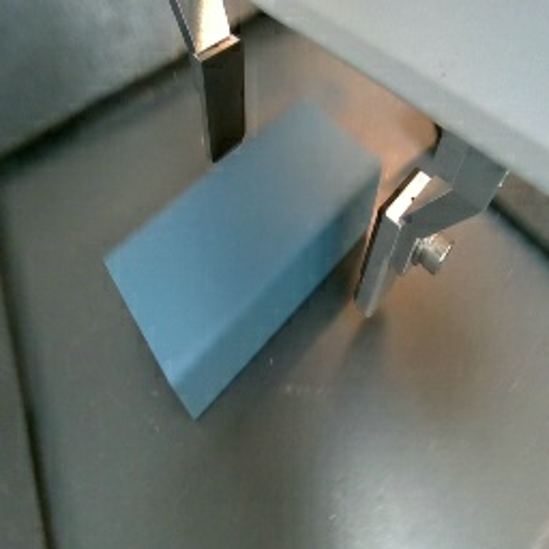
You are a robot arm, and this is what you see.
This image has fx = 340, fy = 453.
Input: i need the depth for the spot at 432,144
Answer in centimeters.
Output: 18.0 cm, roughly.
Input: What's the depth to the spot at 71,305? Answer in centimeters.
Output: Maybe 15.0 cm.
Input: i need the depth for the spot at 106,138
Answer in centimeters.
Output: It's 19.9 cm away.
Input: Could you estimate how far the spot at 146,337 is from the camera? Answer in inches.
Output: Around 4.2 in.
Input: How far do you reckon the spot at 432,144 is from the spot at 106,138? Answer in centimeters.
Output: Around 18.6 cm, point to point.
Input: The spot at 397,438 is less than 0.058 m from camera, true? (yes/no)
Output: no
